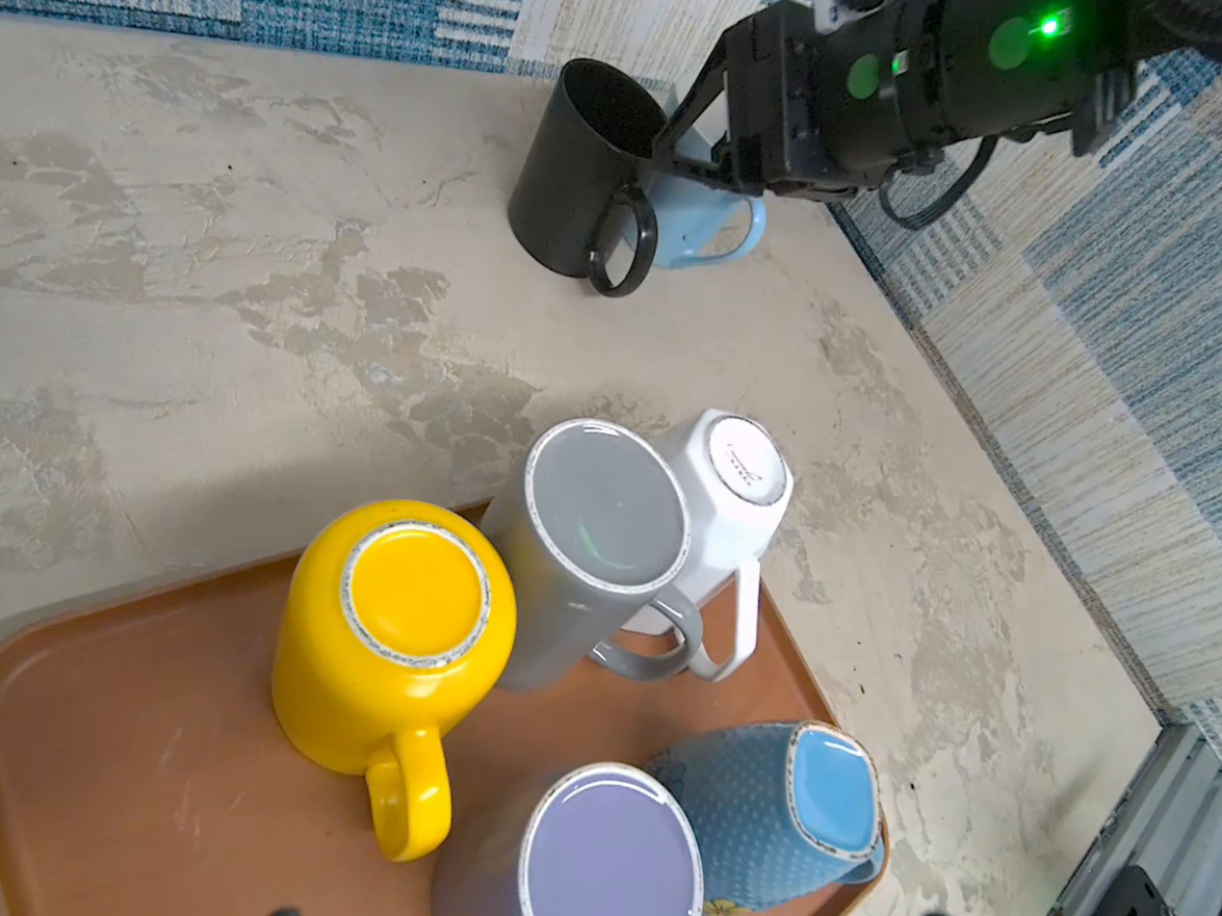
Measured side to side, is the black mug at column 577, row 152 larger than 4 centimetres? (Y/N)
Y.

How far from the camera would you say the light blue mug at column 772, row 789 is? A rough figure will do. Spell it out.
Twenty-eight centimetres.

